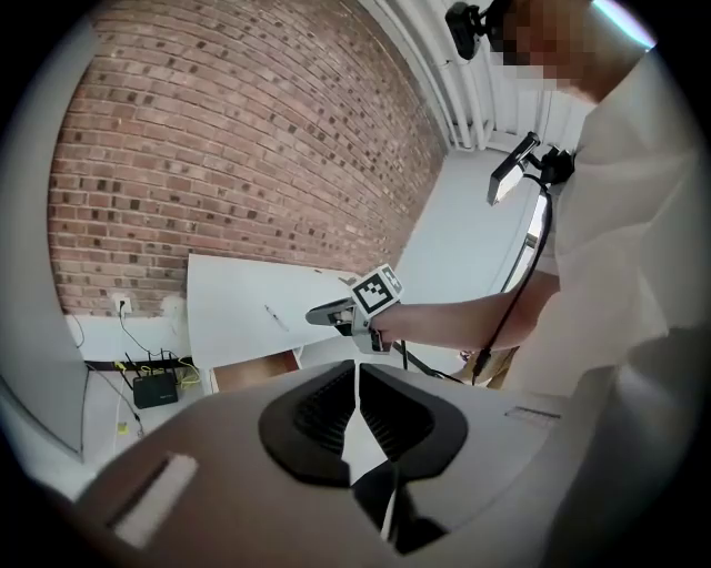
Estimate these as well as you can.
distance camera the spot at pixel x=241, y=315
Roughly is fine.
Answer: 457 mm
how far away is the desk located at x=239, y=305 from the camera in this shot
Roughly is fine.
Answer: 488 mm
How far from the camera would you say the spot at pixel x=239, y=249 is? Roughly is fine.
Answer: 764 mm
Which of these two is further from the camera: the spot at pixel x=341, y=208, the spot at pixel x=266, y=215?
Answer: The spot at pixel x=341, y=208
